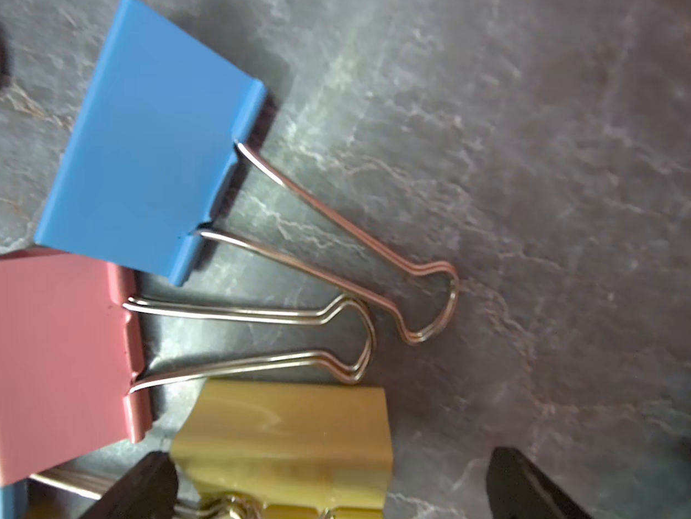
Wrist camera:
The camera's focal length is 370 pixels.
Relative to the camera, is the blue clip seen at column 148, row 144 nearer than the spot at pixel column 623, row 449?
yes

What's the camera depth reading for the pink clip seen at column 49, row 362?
8.9 centimetres

Please verify whether the lens is less than 18 centimetres from the yellow clip seen at column 285, row 442.
yes

How much distance separates the camera from the spot at pixel column 601, row 57?
9.2 centimetres

Calculate the distance from the blue clip seen at column 148, row 144 to the pink clip seen at column 49, row 362.
5.7 centimetres

Tell me the distance from the viewpoint to the spot at pixel column 197, row 48.
8.1 centimetres

